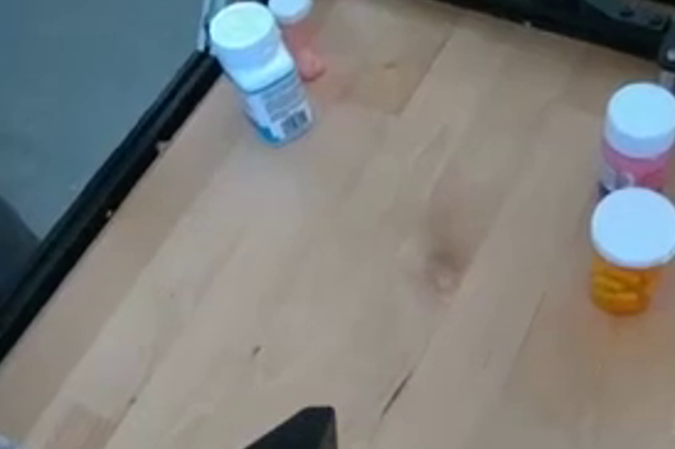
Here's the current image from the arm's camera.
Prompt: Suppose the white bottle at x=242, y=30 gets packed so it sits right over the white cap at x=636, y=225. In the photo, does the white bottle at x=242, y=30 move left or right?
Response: right

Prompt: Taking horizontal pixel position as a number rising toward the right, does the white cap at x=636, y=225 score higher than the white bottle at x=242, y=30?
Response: yes

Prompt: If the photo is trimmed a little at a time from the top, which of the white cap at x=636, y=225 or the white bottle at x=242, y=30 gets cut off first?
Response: the white bottle

